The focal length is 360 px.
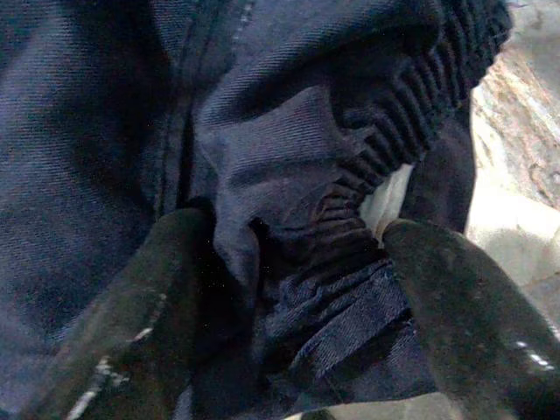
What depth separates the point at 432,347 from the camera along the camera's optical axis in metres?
0.072

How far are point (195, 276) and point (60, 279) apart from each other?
36 mm

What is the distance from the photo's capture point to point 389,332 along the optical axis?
0.088 metres

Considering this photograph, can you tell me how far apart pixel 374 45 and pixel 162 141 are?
2.26 inches

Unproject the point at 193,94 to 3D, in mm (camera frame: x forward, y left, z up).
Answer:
(89, 24, 29)

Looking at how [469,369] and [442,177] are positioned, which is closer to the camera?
[469,369]

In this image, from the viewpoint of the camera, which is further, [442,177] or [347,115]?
[442,177]

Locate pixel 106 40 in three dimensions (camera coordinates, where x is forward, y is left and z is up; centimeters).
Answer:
(7.9, 4.1, 3.8)

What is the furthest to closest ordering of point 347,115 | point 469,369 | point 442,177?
point 442,177 > point 347,115 > point 469,369

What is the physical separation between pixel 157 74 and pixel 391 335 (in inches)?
3.44

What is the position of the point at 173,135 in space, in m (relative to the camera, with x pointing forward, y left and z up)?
(0.093, 0.030, 0.020)

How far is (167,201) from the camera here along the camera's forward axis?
9.8 cm

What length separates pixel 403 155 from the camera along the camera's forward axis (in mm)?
98

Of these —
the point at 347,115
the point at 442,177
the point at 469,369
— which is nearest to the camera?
the point at 469,369

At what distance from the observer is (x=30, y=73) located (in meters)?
0.075

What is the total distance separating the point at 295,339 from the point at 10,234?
2.89 inches

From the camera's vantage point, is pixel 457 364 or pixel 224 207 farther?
pixel 224 207

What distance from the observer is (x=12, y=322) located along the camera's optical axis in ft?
0.288

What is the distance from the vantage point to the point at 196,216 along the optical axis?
0.292ft

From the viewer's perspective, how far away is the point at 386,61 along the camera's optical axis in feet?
0.265

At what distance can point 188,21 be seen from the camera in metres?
0.084

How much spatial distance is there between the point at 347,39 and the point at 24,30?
0.068 meters

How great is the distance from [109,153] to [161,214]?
20mm
